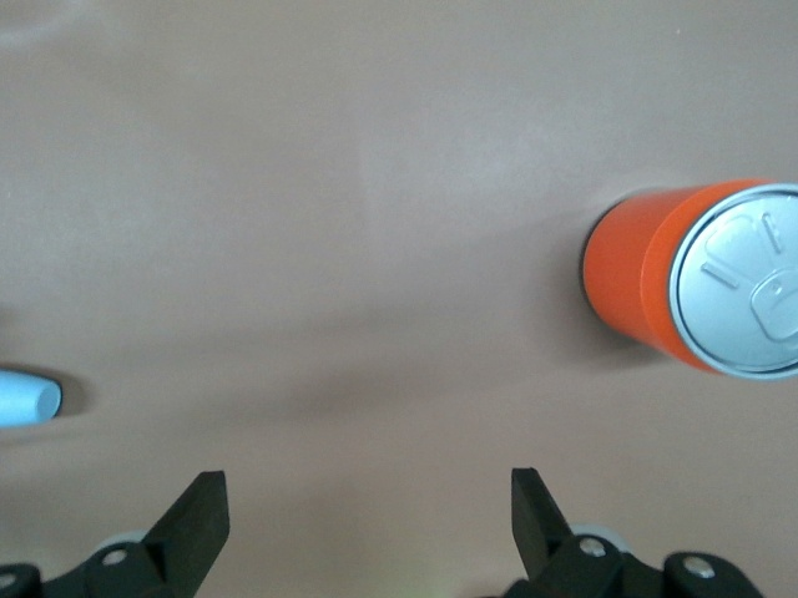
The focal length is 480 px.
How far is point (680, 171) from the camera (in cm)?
58.4
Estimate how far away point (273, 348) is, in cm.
64.7
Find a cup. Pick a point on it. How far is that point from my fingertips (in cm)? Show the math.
Where the fingertips would meet: at (370, 476), depth ≈ 16.4 cm
Cup: at (25, 399), depth ≈ 62.2 cm
Ahead = object depth − fingertip depth = 62.2 − 16.4 = 45.8 cm
Right of the fingertips ≈ -47.9 cm
Down from the fingertips ≈ 6.8 cm
Straight-line distance = √(ahead² + right² + down²) = √(45.8² + (-47.9)² + 6.8²) = 66.6 cm
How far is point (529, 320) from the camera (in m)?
0.62
